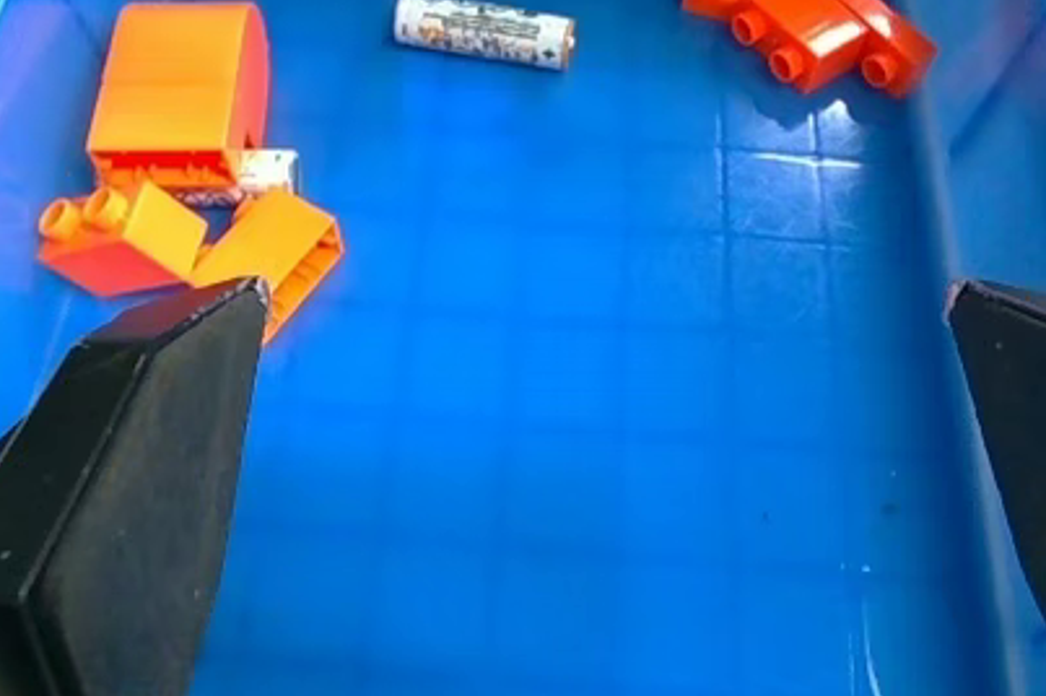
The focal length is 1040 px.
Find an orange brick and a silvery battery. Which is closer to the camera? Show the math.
Orange brick: at (115, 245), depth ≈ 21.0 cm
Silvery battery: at (471, 27), depth ≈ 25.4 cm
Compare the depths: 21.0 < 25.4
Closer: orange brick
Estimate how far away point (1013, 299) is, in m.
0.09
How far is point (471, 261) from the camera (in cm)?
23.5
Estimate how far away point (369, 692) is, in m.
0.19
